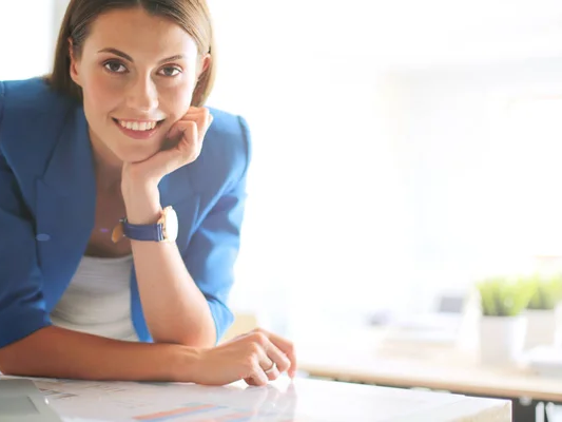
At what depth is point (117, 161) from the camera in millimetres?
1261

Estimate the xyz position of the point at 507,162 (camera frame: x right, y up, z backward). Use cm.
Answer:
(222, 47, -714)

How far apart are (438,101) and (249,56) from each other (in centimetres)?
272

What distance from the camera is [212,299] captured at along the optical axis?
50.8 inches

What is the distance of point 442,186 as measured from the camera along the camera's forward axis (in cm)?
752

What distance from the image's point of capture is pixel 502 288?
8.23 ft

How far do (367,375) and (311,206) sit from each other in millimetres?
4526

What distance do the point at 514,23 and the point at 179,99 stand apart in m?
5.83

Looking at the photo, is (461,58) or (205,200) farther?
(461,58)

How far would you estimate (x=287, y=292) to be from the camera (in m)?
6.15

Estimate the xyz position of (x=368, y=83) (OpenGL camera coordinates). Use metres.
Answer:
(0.91, 1.32, -7.56)

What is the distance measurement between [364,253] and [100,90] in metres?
6.48

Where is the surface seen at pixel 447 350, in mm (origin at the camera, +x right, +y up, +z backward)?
(636, -533, -2782)

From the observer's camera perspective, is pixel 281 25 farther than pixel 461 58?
No

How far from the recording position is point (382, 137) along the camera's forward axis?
25.5 feet

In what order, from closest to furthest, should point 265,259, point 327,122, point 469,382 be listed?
point 469,382 → point 265,259 → point 327,122

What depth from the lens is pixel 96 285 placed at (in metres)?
1.31

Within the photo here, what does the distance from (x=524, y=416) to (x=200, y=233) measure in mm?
1254

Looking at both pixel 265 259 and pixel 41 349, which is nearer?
pixel 41 349

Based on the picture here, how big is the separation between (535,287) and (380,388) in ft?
5.46

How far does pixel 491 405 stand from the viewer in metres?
0.88

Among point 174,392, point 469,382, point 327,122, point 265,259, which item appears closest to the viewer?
point 174,392

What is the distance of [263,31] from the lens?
5.89 metres
